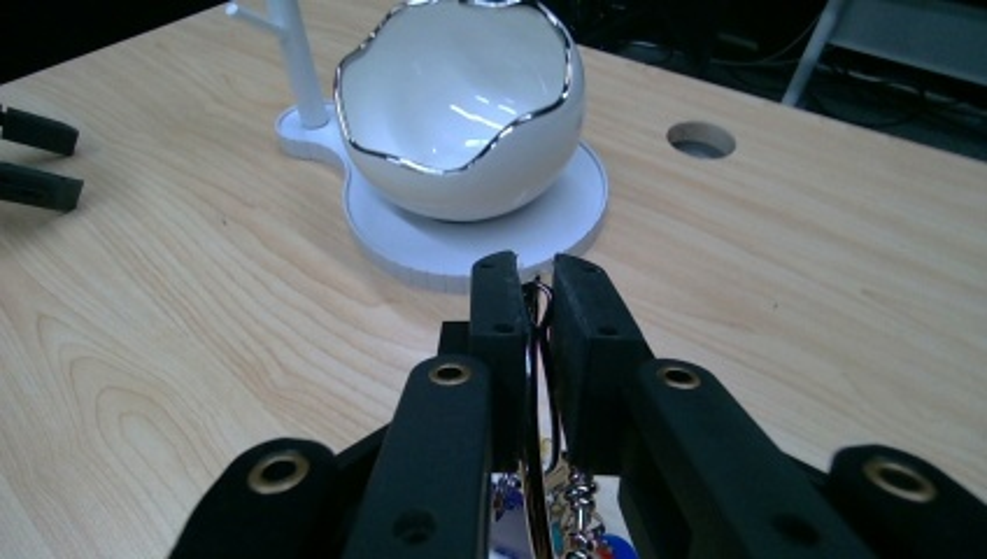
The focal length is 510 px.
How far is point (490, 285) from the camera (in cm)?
9.7
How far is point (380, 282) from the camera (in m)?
0.288
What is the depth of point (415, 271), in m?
0.278
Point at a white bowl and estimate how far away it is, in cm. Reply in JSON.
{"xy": [462, 80], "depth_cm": 32.1}
